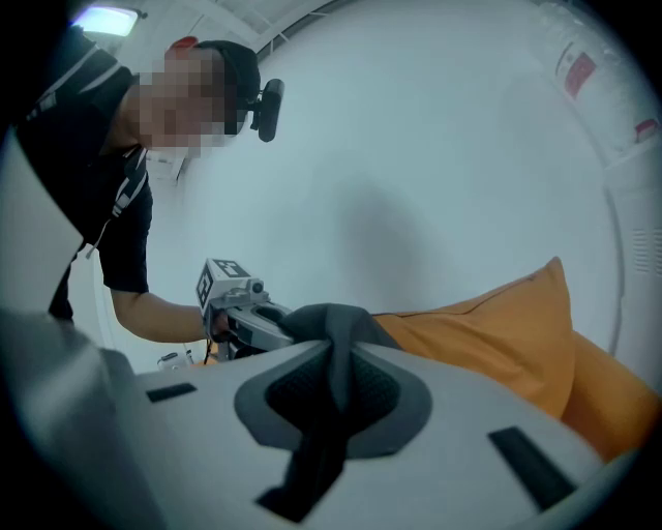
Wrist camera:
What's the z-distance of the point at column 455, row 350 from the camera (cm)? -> 18.3 centimeters.
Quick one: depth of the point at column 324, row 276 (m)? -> 0.487 meters.
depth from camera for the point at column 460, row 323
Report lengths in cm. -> 20.7 centimeters.
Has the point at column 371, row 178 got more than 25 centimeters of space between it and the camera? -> Yes.
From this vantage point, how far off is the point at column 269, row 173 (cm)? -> 57.9 centimeters.
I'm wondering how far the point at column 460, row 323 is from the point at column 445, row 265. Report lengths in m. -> 0.162 meters.
